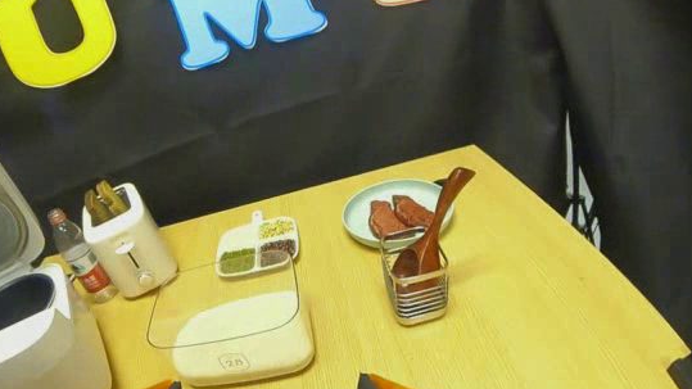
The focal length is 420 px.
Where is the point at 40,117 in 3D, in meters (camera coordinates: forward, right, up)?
(0.741, -0.690, 0.218)

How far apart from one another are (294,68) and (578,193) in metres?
0.884

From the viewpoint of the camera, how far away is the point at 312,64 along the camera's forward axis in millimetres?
907

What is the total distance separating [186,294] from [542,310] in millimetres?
588

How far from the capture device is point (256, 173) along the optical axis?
0.982 metres

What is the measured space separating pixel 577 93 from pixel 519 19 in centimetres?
24.8

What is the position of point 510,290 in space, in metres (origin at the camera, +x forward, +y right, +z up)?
(0.561, 0.250, -0.154)

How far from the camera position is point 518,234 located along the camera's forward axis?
0.666 m

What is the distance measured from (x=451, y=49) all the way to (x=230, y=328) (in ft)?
2.838

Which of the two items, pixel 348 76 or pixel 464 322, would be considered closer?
pixel 464 322

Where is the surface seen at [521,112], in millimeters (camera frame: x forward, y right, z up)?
(991, 470, 243)

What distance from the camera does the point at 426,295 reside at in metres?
0.525

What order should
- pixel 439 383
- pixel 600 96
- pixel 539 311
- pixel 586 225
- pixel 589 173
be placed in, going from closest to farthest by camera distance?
pixel 439 383 → pixel 539 311 → pixel 600 96 → pixel 589 173 → pixel 586 225

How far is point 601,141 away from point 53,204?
4.436 feet

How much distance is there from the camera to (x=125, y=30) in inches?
29.39

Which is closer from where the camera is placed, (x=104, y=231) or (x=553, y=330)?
(x=553, y=330)

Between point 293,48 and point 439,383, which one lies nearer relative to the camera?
point 439,383

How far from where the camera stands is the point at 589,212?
106.3 cm

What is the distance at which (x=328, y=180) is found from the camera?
3.398 ft

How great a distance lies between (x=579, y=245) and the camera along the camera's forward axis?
1.988 feet

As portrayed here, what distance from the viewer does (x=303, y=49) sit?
88.8cm

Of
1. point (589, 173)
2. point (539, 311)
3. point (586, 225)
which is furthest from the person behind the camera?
point (586, 225)

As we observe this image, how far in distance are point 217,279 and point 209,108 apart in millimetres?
449
